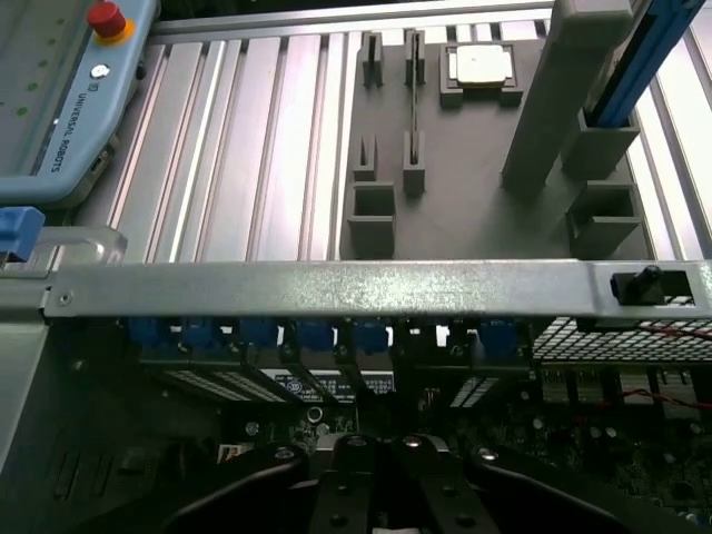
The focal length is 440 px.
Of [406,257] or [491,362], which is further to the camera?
[406,257]

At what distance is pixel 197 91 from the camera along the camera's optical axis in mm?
406

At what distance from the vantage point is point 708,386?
9.13 inches

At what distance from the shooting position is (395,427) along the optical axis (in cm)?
24.6

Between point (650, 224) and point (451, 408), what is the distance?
0.199m

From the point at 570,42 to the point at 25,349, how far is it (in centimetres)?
25.1

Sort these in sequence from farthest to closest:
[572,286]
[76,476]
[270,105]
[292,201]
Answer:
[270,105] > [292,201] > [76,476] > [572,286]

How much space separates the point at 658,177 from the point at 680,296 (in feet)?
0.858

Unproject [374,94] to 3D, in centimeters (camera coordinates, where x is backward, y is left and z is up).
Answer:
(-37.1, -1.6, 15.1)

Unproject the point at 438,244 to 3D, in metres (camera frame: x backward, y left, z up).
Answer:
(-0.309, -0.059, 0.020)

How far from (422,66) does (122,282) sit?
31.0 cm

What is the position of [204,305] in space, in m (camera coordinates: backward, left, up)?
(-0.124, 0.043, -0.009)

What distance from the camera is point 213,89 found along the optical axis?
40.4 centimetres

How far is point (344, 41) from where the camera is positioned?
0.415 metres

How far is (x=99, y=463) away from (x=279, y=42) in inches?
15.53

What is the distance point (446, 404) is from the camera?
227mm

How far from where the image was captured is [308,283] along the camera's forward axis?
0.124m

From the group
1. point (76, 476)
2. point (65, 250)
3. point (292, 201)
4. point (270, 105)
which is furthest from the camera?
point (270, 105)

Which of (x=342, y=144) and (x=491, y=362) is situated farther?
(x=342, y=144)

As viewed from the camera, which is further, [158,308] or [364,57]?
[364,57]

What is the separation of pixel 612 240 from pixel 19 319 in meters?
0.306

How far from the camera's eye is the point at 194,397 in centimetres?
22.0

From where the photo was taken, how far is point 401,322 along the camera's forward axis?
0.156 metres
